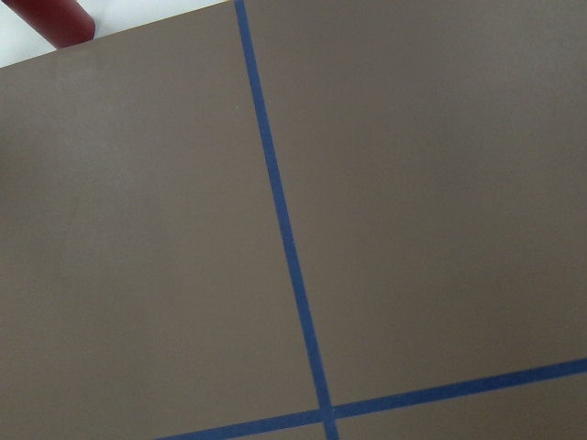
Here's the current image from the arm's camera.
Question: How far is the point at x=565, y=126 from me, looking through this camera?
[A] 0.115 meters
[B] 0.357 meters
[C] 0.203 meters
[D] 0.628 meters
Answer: [B] 0.357 meters

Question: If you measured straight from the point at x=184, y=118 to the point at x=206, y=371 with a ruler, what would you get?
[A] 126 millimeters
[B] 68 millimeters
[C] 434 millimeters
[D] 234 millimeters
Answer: [D] 234 millimeters

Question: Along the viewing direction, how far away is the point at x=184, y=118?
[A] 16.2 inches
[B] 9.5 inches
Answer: [A] 16.2 inches

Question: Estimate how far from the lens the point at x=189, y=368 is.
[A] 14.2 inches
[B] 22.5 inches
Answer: [A] 14.2 inches

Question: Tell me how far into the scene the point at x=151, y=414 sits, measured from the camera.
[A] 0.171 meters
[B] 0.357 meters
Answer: [B] 0.357 meters

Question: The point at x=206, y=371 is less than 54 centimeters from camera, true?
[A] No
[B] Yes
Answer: [B] Yes

